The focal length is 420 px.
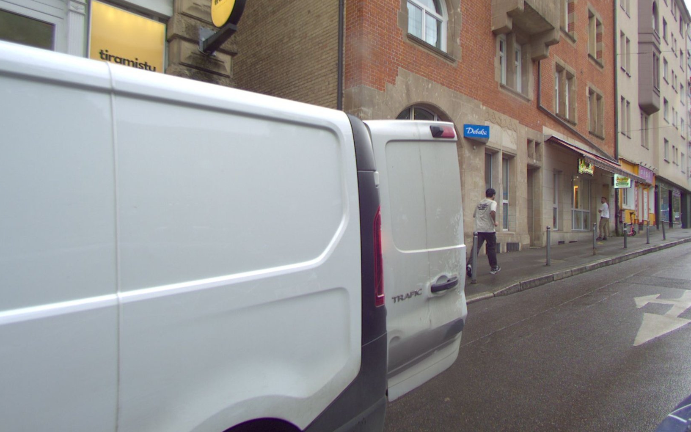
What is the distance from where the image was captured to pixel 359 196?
5.67 feet

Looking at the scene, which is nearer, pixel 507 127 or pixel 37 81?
pixel 37 81

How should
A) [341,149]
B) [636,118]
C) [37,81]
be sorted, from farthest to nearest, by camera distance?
[636,118] → [341,149] → [37,81]

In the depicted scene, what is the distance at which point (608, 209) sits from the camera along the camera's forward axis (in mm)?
18415

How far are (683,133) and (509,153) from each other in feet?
94.5

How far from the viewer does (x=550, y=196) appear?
1527 cm

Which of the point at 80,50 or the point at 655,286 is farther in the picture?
the point at 655,286

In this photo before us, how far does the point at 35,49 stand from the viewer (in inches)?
43.0

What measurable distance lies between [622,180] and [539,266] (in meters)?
14.8

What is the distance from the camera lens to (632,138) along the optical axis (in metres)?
23.2

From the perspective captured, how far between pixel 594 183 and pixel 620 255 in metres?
8.12

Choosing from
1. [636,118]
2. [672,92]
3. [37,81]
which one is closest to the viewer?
[37,81]

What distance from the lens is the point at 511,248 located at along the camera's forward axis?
44.0ft

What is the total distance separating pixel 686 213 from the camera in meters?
35.1

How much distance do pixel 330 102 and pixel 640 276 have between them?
414 inches

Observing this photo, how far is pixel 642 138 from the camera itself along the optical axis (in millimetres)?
24775

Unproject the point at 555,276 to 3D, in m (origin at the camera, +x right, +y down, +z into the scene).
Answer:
(4.39, 1.21, 8.80)

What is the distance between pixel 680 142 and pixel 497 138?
28.5 meters

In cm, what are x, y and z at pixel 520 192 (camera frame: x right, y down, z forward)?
(565, -74, 1356)

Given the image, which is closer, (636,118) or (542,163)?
(542,163)

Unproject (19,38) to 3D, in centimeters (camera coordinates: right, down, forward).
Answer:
(-86, -45, 110)

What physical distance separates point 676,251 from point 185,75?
1930 centimetres

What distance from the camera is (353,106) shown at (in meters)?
1.85
